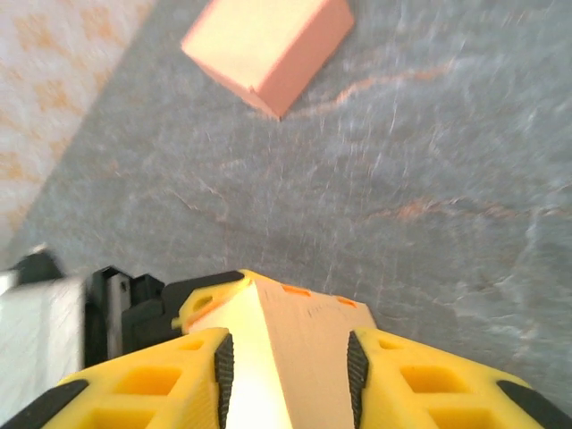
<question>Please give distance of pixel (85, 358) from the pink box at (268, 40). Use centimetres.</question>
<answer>25.6</answer>
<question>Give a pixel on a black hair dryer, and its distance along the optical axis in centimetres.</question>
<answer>no black hair dryer in this image</answer>
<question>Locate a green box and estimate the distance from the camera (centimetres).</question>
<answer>no green box in this image</answer>
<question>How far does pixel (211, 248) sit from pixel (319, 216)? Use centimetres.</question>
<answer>10.2</answer>
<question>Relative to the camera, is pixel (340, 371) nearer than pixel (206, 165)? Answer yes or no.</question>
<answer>yes</answer>
